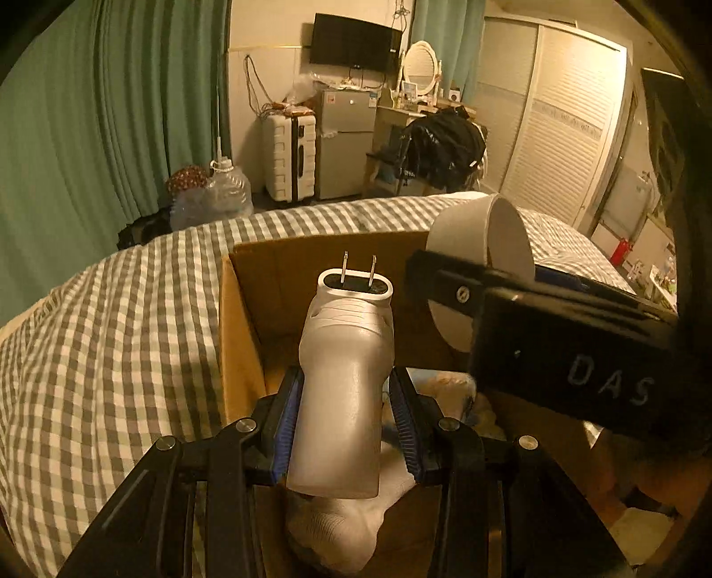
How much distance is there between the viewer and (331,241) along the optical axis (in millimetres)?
171

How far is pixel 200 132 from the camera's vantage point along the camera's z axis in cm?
147.1

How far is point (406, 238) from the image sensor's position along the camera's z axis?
18.2 centimetres

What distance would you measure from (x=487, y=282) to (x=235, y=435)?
9.1 cm

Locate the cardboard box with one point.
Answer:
(240, 355)

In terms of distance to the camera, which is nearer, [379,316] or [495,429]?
[379,316]

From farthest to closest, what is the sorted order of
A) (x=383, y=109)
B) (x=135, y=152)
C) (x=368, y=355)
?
(x=383, y=109), (x=135, y=152), (x=368, y=355)

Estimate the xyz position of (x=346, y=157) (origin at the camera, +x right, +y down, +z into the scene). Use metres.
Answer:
(0.011, -0.991, 1.663)

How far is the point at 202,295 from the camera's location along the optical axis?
0.243m

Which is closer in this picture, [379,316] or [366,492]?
[366,492]

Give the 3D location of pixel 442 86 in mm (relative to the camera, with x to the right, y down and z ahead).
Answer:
(873, -1961, 1759)

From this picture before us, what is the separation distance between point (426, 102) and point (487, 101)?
2.705 feet

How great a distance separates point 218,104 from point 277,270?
1.980m

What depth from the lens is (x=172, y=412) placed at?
0.535ft

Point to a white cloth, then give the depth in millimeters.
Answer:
(351, 529), 106 millimeters

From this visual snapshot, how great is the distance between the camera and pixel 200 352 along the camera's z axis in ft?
0.679

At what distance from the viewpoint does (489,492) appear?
46mm

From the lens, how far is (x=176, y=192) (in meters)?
1.527

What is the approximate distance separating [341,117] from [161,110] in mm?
1256
